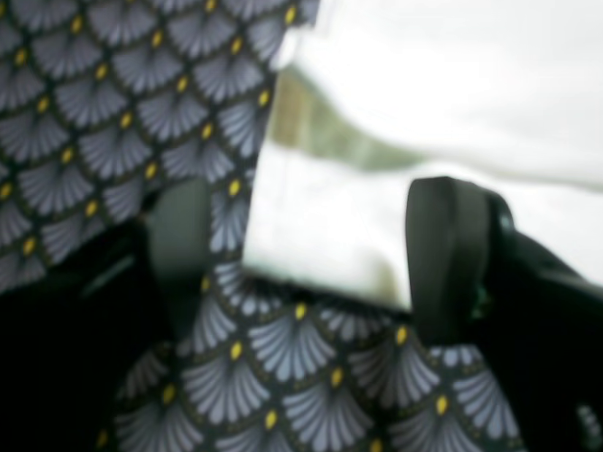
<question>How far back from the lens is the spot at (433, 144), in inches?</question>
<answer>It's 6.2 inches away.</answer>
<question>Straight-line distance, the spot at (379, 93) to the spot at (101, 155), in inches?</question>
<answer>approx 4.8 inches</answer>
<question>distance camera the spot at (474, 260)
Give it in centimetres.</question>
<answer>Depth: 7.8 centimetres.</answer>
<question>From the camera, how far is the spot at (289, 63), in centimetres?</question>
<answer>Close to 17.2 centimetres.</answer>
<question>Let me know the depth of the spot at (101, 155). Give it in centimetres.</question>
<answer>About 17.1 centimetres.</answer>
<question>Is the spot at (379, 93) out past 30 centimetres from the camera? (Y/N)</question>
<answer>N</answer>
